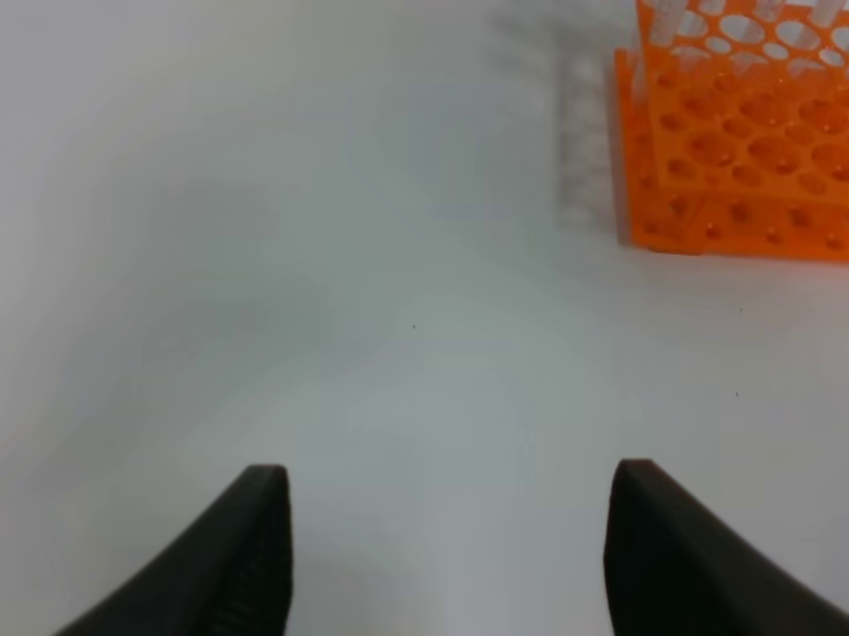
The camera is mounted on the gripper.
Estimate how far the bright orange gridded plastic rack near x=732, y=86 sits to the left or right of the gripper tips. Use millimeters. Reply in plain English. I need to move sideways to line up with the bright orange gridded plastic rack near x=732, y=86, and the move is 177 mm right.
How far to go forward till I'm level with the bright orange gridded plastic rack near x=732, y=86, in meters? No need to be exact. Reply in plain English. Counting only the direction the gripper points, the bright orange gridded plastic rack near x=732, y=86 is ahead of the jaw tips by 0.39 m.
